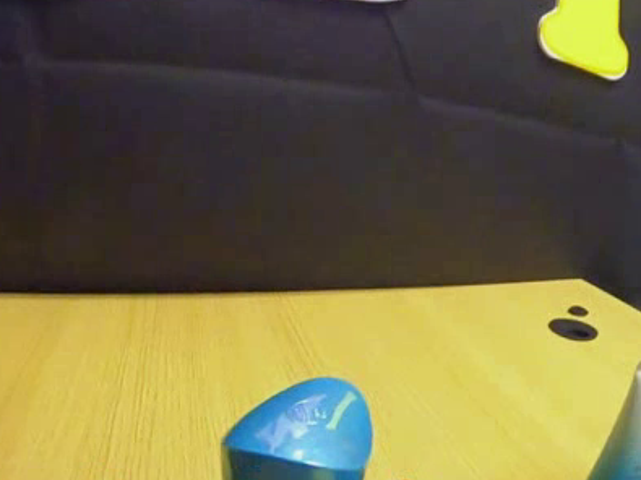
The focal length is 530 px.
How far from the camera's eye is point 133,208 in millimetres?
446

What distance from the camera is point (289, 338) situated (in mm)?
454

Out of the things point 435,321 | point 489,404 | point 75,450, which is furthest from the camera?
point 435,321

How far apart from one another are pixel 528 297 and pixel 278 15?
17.39 inches

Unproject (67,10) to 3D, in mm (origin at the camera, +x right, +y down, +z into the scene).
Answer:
(-192, -208, 341)

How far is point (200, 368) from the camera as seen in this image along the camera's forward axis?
0.391m

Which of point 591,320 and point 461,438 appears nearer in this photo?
point 461,438

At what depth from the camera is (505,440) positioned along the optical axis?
33.2 cm

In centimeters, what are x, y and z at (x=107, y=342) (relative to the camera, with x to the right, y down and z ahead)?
(-17.8, 9.8, 41.0)

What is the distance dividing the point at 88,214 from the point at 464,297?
40.4 centimetres

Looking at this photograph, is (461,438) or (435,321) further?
(435,321)

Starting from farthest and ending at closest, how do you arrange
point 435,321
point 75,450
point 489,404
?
point 435,321 → point 489,404 → point 75,450

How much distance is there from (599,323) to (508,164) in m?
0.229

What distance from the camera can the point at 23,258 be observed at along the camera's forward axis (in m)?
0.438

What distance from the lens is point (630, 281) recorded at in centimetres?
70.0

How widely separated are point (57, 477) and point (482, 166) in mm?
492

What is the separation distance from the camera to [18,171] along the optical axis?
0.394m

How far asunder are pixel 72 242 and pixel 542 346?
0.462 metres

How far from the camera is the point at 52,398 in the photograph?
326mm

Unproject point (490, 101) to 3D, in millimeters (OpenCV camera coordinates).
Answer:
(174, -159, 497)

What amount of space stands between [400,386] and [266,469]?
0.301 m

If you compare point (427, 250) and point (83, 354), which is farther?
point (427, 250)

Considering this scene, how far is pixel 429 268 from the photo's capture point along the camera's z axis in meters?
0.570
